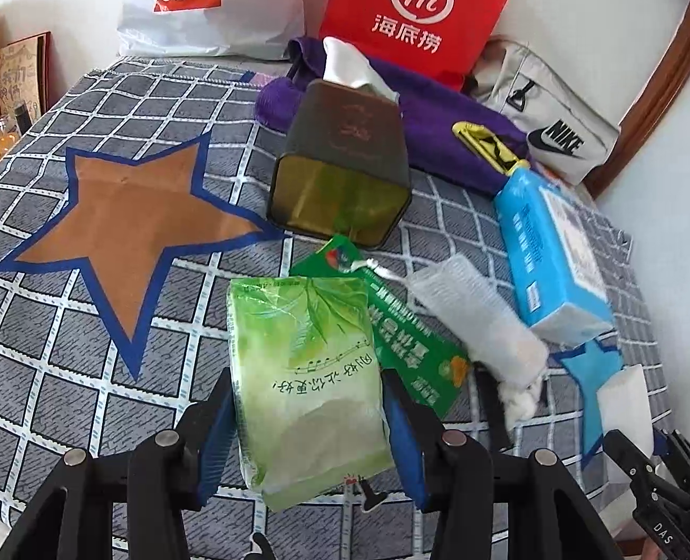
[request] Find the distance between pixel column 298, row 128 and the camera. I need it in millimeters. Format: JSON
[reply] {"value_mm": 179}
[request] Give me the depth of pixel column 83, row 335. I need it in millimeters. Format: JSON
[reply] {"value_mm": 129}
[request] Need depth of pixel column 218, row 146 from the camera. I need it in millimeters. Format: JSON
[reply] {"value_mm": 232}
[request] Find the depth of pixel column 283, row 226. I need it in millimeters. Format: JSON
[reply] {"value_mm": 212}
